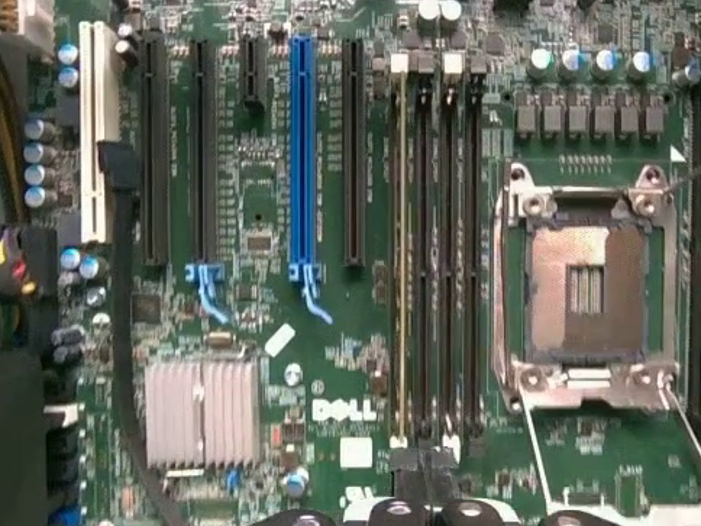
<question>Tell me the distance from the viewpoint to pixel x=448, y=167. [cm]</question>
<answer>23.4</answer>
<question>Is pixel x=38, y=306 less than 11 centimeters away from where the picture was taken?</question>
<answer>Nope.</answer>
<question>how far away is pixel x=257, y=223 from pixel x=38, y=306
[cm]</question>
<answer>9.1</answer>
<question>depth from camera for pixel x=170, y=326
[cm]</question>
<answer>24.2</answer>
<question>Report the depth value at pixel x=257, y=223. [cm]</question>
<answer>24.0</answer>
<question>need distance pixel x=170, y=326 to pixel x=535, y=255
[cm]</question>
<answer>15.5</answer>
<question>What's the 3D distance pixel x=445, y=258 to pixel x=139, y=413 in cm?</question>
<answer>14.4</answer>
<question>Taking 50 centimeters as the threshold, is pixel x=445, y=258 beyond it from the camera?</question>
<answer>Nope.</answer>
